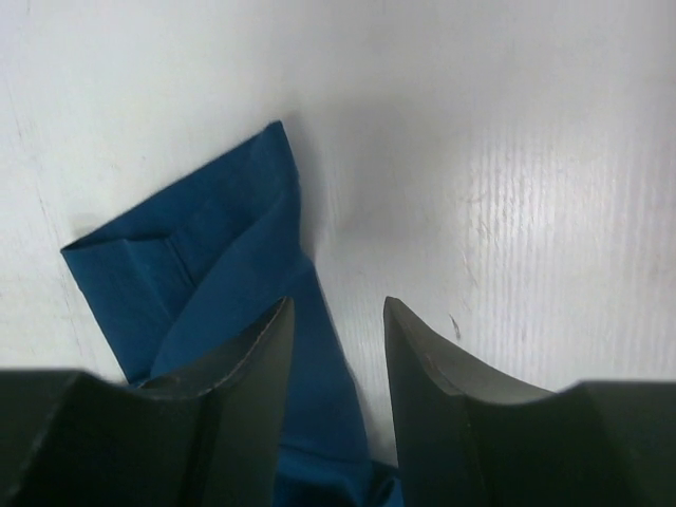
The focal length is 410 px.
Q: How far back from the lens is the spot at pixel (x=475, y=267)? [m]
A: 0.187 m
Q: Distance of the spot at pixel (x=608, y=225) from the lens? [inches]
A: 6.7 in
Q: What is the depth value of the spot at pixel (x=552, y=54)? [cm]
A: 15.7 cm
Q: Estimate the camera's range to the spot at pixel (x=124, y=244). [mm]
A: 212 mm
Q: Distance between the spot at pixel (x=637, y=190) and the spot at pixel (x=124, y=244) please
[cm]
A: 23.7 cm
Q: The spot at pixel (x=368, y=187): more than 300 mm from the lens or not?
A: no
